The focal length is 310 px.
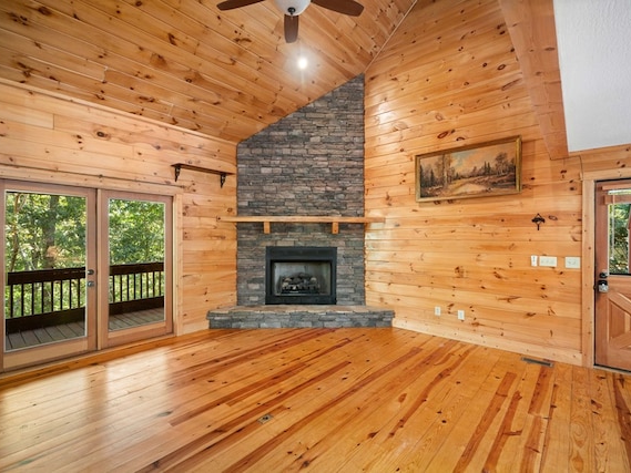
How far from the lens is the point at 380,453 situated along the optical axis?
1.96m

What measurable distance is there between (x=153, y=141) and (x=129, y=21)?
1414 millimetres

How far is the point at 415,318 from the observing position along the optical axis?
452 centimetres

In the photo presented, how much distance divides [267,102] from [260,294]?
9.62 ft

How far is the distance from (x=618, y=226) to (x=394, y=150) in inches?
106

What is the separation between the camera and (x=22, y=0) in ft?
7.94

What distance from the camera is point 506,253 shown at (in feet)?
12.5

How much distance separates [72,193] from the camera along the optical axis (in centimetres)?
339

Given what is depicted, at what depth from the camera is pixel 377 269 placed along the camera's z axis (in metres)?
4.90

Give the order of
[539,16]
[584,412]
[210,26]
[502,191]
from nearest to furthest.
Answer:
[539,16], [584,412], [210,26], [502,191]

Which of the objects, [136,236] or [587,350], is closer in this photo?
[587,350]

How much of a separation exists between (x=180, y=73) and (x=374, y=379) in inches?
154

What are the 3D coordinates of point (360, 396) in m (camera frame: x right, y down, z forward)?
(0.39, 1.38, 2.67)

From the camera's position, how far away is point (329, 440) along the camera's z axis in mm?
2082

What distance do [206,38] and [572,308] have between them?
4911 millimetres

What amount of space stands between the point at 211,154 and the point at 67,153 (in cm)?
180

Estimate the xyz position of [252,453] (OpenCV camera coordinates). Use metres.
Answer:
(-0.40, 1.37, 1.95)

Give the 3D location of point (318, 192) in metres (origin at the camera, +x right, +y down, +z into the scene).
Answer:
(0.05, -0.71, 4.95)

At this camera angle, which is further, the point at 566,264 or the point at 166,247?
the point at 166,247

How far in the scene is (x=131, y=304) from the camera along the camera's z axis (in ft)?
13.0

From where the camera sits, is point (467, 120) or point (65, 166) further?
point (467, 120)

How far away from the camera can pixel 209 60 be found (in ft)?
11.5

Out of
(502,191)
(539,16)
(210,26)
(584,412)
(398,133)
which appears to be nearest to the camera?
(539,16)
